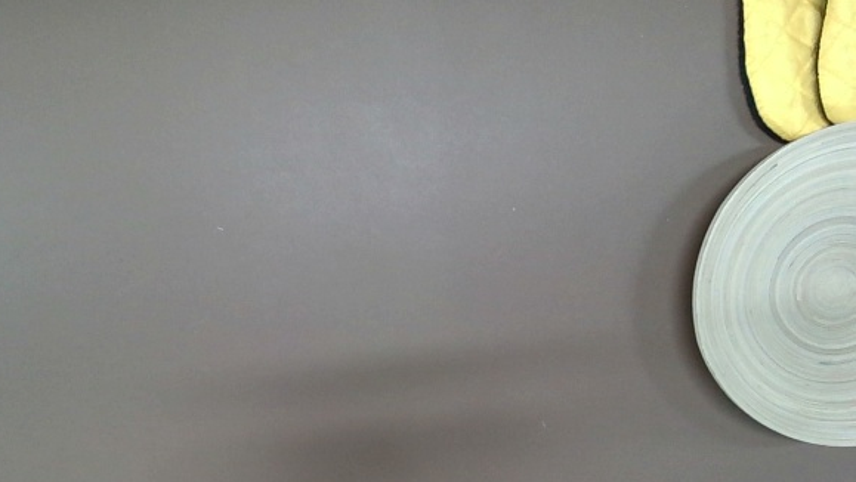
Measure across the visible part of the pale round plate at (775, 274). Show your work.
True size ≈ 26.2 cm
Edge pixels: (774, 154), (774, 429)
Size in pixels = 429 - 154 = 275 px
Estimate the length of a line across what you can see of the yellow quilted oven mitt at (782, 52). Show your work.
True size ≈ 6.6 cm
Edge pixels: (744, 52), (816, 52)
Size in pixels = 816 - 744 = 72 px
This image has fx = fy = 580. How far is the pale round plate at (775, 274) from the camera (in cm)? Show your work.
Distance = focal length * true size / size in pixels = 580 * 26.2 / 275 = 55.3 cm
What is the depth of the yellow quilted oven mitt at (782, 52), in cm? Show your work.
Distance = focal length * true size / size in pixels = 580 * 6.6 / 72 = 53.2 cm
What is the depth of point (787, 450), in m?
0.577
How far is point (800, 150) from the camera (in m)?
0.511
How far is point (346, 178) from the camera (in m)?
0.536
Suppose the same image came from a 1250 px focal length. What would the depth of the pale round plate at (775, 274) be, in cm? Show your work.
Distance = focal length * true size / size in pixels = 1250 * 26.2 / 275 = 119.1 cm
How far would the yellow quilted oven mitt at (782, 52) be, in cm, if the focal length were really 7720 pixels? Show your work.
Distance = focal length * true size / size in pixels = 7720 * 6.6 / 72 = 707.7 cm
